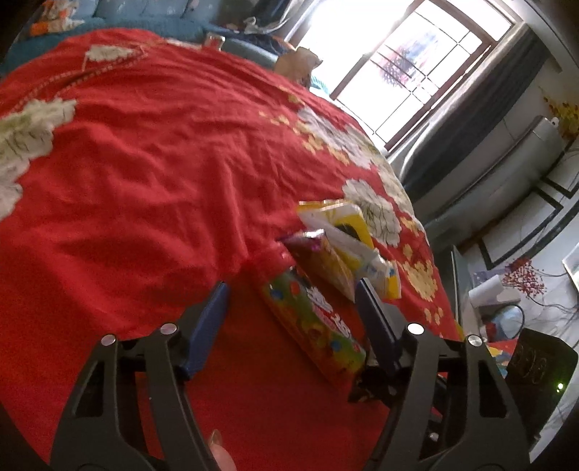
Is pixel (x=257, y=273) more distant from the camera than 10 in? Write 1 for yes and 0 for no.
0
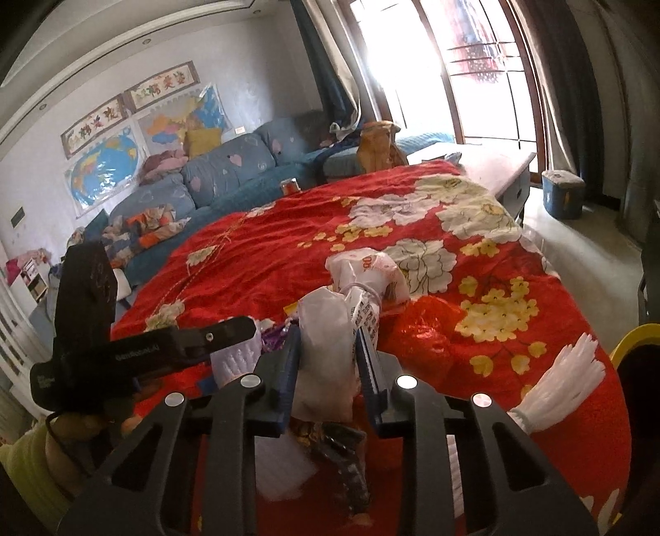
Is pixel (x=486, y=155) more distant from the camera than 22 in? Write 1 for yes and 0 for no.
1
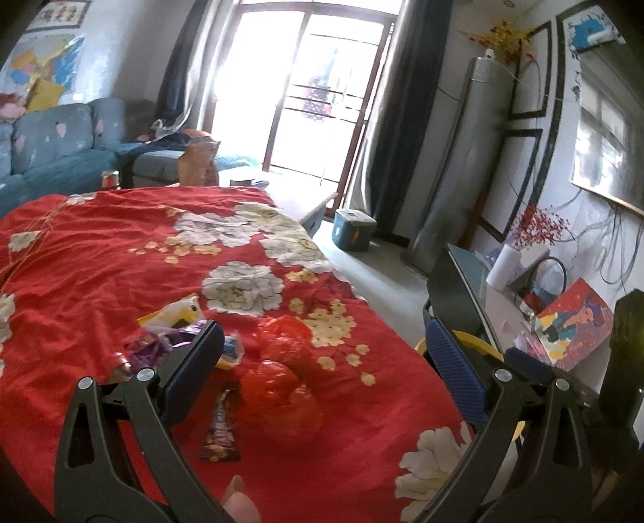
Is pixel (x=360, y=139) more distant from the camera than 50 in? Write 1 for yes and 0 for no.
1
